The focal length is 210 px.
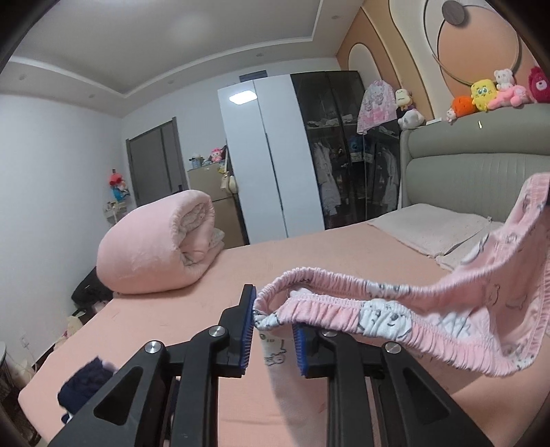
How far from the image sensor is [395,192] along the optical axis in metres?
2.01

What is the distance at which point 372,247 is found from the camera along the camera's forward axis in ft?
2.96

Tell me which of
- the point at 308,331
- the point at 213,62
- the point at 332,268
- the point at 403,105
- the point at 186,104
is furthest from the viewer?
the point at 186,104

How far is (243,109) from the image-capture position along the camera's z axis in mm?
1819

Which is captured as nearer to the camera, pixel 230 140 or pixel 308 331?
pixel 308 331

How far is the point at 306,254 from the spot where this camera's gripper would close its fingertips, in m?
0.90

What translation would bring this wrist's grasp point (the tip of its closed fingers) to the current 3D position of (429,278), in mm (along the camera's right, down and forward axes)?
(502, 101, 405)

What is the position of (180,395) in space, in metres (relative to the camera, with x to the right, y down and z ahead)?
(-0.026, 0.045, 0.044)

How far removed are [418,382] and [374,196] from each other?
2.28 m

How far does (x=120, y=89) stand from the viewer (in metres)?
1.72

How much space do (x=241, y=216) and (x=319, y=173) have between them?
2.895ft

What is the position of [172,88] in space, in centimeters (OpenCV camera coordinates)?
(-134.6, -197.5, 211.7)

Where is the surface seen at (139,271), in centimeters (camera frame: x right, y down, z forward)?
(-56.5, 15.0, 77.3)

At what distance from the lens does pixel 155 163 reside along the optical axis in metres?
2.44

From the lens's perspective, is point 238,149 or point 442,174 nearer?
point 442,174

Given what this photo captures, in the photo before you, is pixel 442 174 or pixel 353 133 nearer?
pixel 442 174

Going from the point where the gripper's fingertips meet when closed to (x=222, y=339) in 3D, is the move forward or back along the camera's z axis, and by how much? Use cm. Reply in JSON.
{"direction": "back", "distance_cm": 5.8}

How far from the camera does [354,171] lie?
1.97 meters

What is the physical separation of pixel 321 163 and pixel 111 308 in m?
2.03

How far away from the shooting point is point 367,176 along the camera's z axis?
197.8cm

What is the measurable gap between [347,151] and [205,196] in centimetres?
146.5

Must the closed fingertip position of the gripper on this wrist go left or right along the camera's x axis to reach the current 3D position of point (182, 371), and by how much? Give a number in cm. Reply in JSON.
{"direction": "left", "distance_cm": 2.8}

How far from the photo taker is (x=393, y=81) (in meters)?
1.21

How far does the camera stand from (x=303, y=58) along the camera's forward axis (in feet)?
6.60

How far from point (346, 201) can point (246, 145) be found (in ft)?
3.74

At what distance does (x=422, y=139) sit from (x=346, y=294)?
1487 millimetres

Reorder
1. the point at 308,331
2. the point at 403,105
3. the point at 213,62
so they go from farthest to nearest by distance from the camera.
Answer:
the point at 213,62 → the point at 403,105 → the point at 308,331
